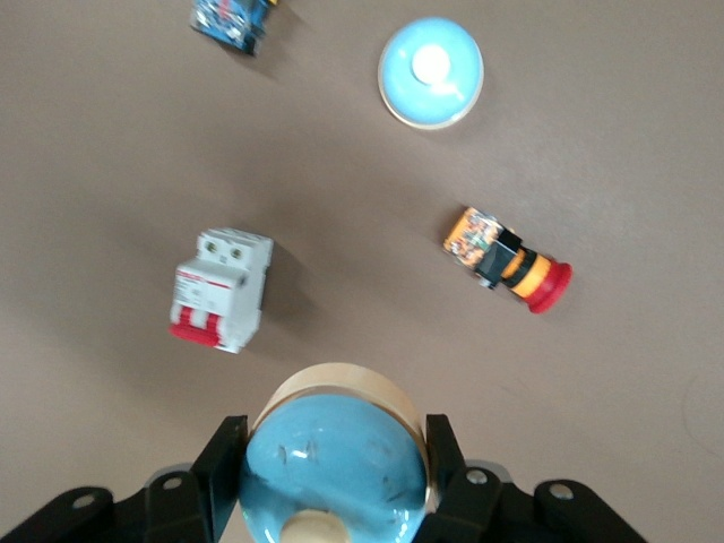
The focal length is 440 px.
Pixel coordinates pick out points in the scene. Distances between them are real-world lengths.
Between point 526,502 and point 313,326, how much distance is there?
0.236 meters

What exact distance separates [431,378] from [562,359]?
9.4cm

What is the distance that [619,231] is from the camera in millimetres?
284

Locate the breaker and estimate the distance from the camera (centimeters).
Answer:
[221, 290], 26.4 centimeters

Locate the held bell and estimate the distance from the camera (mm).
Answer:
(334, 466), 122 mm

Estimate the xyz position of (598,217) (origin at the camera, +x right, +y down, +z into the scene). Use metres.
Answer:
(0.153, -0.036, 0.284)

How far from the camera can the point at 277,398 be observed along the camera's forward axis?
143 mm

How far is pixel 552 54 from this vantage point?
0.874 feet

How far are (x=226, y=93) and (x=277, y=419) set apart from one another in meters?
0.245

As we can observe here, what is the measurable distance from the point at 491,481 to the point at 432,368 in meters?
0.215

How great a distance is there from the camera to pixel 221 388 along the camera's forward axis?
1.161ft

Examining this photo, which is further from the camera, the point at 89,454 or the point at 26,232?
the point at 89,454

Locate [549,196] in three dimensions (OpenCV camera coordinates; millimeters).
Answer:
(121, -50, 286)

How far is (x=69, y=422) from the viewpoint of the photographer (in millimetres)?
384

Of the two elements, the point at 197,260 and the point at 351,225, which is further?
the point at 351,225

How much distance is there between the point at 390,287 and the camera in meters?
0.315

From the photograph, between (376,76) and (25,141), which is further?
(25,141)

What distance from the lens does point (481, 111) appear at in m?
0.279

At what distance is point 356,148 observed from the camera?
0.295m
